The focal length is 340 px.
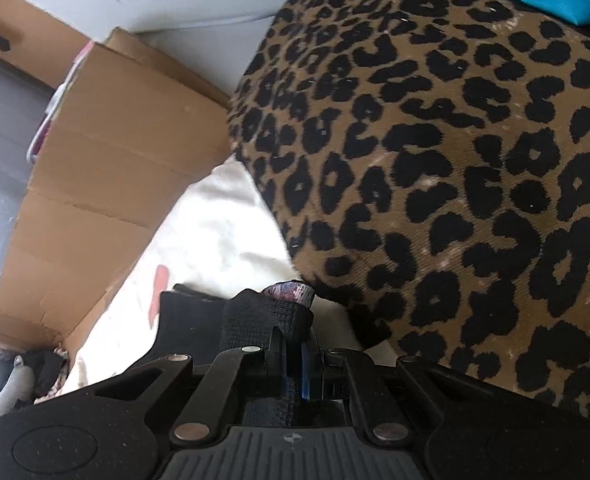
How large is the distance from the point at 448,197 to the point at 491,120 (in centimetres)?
4.5

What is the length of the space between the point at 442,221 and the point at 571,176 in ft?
0.196

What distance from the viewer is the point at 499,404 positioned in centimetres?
5.8

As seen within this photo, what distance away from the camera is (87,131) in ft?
1.021

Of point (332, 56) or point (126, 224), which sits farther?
point (126, 224)

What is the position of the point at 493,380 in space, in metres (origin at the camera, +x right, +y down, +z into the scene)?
(0.083, 0.058, 0.114)

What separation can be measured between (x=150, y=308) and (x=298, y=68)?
1.097 ft

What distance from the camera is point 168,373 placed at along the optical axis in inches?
2.99

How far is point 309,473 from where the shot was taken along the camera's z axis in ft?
0.148

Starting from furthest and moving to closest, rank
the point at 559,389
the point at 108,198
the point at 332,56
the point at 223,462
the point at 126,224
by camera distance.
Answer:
the point at 126,224 > the point at 108,198 > the point at 332,56 > the point at 559,389 > the point at 223,462

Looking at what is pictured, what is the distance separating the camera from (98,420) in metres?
0.052

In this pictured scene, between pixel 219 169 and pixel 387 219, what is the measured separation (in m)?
0.273

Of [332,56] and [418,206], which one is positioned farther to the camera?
[332,56]

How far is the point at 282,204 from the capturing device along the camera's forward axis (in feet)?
0.598

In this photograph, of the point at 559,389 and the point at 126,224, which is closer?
the point at 559,389

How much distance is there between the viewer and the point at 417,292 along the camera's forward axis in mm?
138

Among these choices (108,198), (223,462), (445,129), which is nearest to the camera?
(223,462)

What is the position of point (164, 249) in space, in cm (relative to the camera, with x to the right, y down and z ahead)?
(-16.7, 1.2, 41.1)

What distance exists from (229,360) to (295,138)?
0.420 feet

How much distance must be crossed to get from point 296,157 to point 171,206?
0.333m

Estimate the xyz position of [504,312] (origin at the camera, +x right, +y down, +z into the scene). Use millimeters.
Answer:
(83, 28, 113)

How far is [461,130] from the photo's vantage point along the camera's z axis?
0.417 ft

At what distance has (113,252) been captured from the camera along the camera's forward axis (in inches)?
19.98
